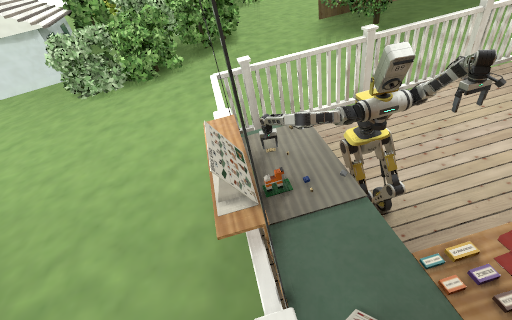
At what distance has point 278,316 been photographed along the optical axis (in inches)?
34.05

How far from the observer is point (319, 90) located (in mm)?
3380

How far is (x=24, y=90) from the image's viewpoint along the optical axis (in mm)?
8893

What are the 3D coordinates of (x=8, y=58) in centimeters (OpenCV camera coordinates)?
(-776.8, -318.6, 830.6)

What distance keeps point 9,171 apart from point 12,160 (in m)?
0.452

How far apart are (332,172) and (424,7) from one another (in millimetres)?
9810

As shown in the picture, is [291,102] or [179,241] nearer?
[179,241]

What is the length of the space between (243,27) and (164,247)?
9998mm

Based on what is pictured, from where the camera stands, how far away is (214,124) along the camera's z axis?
1.858m

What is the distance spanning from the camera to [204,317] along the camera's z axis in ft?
7.704

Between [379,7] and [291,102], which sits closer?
[291,102]

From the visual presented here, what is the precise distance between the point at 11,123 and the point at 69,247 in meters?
5.858

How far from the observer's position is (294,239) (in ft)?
4.144

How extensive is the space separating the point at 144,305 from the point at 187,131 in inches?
122.64

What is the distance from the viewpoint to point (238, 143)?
63.92 inches

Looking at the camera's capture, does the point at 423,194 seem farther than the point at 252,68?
No

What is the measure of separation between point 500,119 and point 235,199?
3.327 m

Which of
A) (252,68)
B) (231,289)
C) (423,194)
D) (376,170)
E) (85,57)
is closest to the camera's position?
(423,194)

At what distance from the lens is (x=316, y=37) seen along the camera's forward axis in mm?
8009

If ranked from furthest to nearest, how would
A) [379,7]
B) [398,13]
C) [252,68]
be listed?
[398,13] > [379,7] > [252,68]

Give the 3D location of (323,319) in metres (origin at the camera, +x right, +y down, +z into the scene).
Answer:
(0.250, 0.592, 0.982)

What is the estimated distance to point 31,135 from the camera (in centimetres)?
609.5

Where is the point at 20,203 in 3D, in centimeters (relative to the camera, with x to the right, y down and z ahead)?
(-368.4, 68.1, 414.0)
